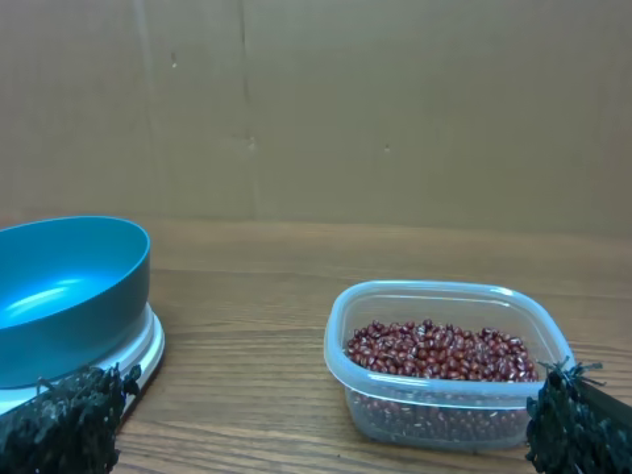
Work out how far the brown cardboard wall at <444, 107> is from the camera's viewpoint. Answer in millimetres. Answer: 550 mm
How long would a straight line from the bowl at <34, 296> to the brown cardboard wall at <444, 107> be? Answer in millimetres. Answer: 500 mm
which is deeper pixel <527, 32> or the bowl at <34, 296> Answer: Pixel <527, 32>
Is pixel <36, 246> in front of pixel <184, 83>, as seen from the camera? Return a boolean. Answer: True
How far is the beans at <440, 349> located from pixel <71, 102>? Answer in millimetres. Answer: 605 mm
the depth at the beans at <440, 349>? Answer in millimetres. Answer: 311 mm
